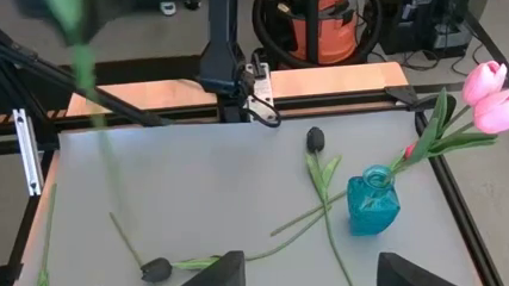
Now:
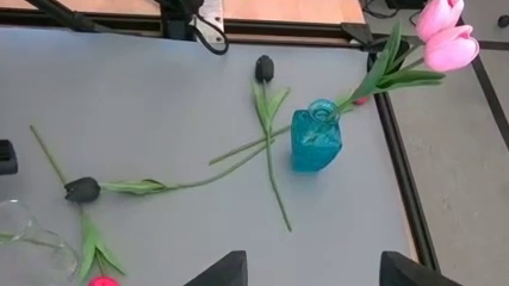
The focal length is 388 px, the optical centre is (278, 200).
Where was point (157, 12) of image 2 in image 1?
[214, 100]
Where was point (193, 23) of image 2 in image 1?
[246, 106]
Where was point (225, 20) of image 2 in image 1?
[275, 100]
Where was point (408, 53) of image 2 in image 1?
[456, 116]
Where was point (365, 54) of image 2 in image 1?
[412, 113]
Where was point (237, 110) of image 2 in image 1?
[293, 181]
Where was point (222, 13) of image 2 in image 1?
[271, 94]
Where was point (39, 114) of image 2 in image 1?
[117, 203]
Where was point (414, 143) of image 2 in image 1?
[474, 189]
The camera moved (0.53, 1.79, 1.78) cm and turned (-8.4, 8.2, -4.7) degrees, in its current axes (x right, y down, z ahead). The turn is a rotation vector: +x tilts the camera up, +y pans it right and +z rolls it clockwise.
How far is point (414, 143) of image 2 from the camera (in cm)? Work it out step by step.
In image 1: (474, 189)
Lens distortion: small
Corrected for the turn = (474, 189) rotated by (8.4, -8.2, 4.7) degrees = (413, 147)
Shift in y = 147 - 143 = 4 px, too small to triangulate
Depth by eye ≈ 179.4 cm
